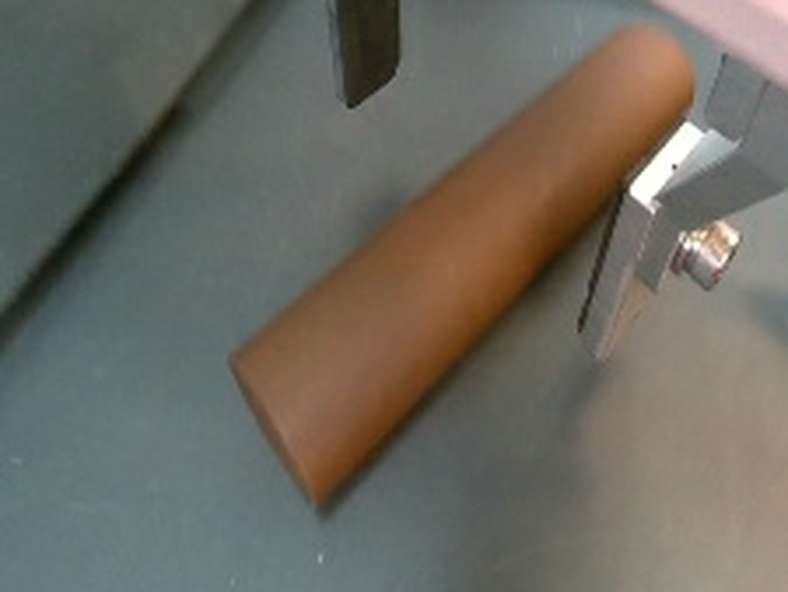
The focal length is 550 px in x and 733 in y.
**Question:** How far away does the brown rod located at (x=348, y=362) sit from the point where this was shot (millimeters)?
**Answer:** 116 mm

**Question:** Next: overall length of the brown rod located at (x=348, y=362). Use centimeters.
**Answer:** 14.8 cm

